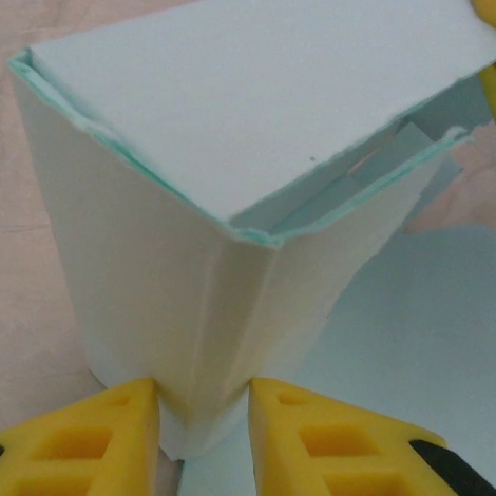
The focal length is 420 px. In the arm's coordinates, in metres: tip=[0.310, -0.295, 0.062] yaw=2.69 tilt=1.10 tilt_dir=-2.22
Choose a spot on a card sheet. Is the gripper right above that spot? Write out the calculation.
Card sheet: pixel (439, 338)
Spot straight below the gripper: (204, 400)
Offset right in the image ≈ 0.128 m
Offset up in the image ≈ 0.047 m
Image right, in the arm's axes = (cos(yaw), sin(yaw)) = (cos(2.69), sin(2.69)) = (-0.900, 0.436)
Image up, in the arm's axes = (-sin(yaw), cos(yaw)) = (-0.436, -0.900)
Move = offset right × image right + offset up × image up = 0.128 × (-0.900, 0.436) + 0.047 × (-0.436, -0.900) = (-0.136, 0.014) m
Goal = tip + move = (0.310, -0.295) + (-0.136, 0.014) = (0.174, -0.281) m
Length of the move = √((-0.136)² + 0.014²) = 0.137 m
Lined up (within 0.02 m)? 0.137 ≥ 0.02, so no
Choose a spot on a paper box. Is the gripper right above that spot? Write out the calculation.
Paper box: pixel (186, 264)
Spot straight below the gripper: (204, 400)
Offset right in the image ≈ -0.021 m
Offset up in the image ≈ 0.006 m
Image right, in the arm's axes = (cos(yaw), sin(yaw)) = (cos(2.69), sin(2.69)) = (-0.900, 0.436)
Image up, in the arm's axes = (-sin(yaw), cos(yaw)) = (-0.436, -0.900)
Move = offset right × image right + offset up × image up = -0.021 × (-0.900, 0.436) + 0.006 × (-0.436, -0.900) = (0.016, -0.015) m
Goal = tip + move = (0.310, -0.295) + (0.016, -0.015) = (0.326, -0.310) m
Length of the move = √(0.016² + (-0.015)²) = 0.022 m
Lined up (within 0.02 m)? 0.022 ≥ 0.02, so no
